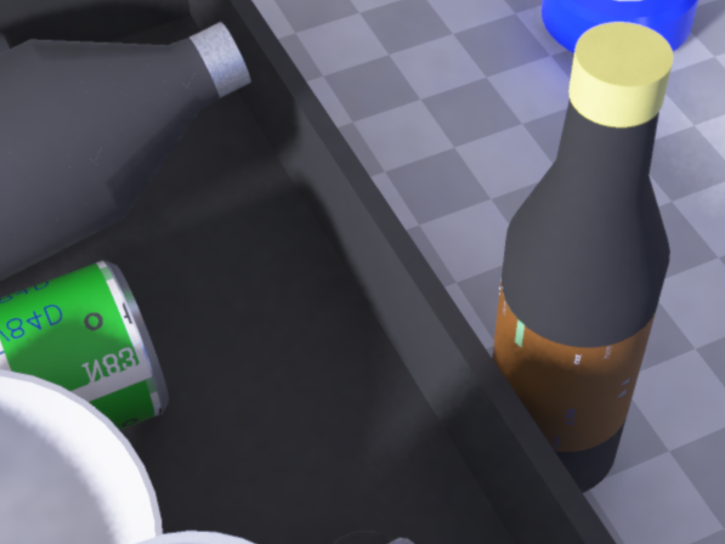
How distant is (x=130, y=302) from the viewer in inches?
20.76

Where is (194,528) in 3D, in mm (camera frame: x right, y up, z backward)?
(-73, -112, -539)

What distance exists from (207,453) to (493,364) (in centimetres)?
14.4

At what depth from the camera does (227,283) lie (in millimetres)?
624

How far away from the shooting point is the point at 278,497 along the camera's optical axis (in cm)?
54.8

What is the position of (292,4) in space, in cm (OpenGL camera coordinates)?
(-4.3, 16.5, -76.4)

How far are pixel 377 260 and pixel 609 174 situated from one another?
0.595 ft

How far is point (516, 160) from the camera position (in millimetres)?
677

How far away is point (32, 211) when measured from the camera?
512mm

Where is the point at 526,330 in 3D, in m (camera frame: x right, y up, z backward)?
(0.061, -0.022, -0.467)

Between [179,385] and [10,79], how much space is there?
16.4 cm

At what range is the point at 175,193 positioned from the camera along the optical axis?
2.175ft

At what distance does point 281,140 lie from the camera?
2.157 feet

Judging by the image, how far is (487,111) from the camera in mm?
702

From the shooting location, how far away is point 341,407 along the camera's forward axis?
0.577 m
